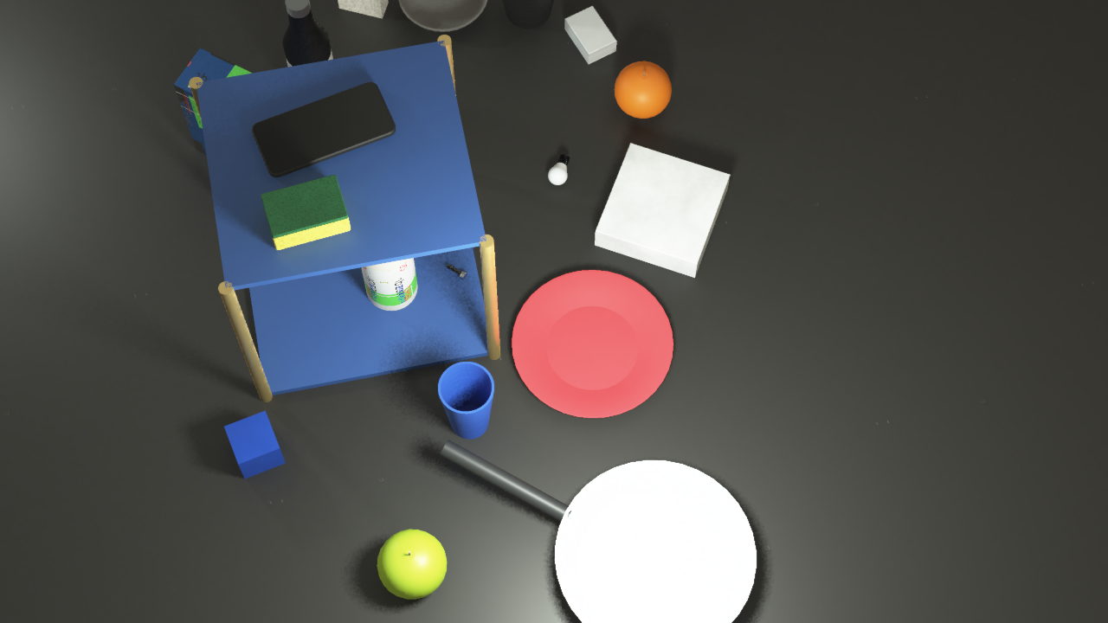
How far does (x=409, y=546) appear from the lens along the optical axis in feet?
7.141

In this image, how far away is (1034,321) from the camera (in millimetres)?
2381

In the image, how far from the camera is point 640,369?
2344 mm

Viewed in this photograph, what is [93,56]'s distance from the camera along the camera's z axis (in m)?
2.543

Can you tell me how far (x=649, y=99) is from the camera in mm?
2448

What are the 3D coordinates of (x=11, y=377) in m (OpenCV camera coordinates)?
(-0.687, 0.084, 2.345)

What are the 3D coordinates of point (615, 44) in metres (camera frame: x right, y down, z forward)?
(0.085, -0.365, 2.531)

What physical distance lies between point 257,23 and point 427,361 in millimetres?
570

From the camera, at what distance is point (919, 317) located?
2.383m

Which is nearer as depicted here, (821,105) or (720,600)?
(720,600)

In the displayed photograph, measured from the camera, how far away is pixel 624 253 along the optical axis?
2416 mm

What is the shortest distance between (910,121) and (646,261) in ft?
1.375

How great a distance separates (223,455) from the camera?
2303 millimetres

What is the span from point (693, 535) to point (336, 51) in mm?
838

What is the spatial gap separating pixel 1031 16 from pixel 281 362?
113.9 cm

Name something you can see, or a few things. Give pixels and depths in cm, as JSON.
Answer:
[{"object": "phone", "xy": [323, 129], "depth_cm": 211.6}, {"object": "bulb", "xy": [559, 170], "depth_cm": 244.2}]

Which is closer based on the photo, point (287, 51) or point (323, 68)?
point (323, 68)
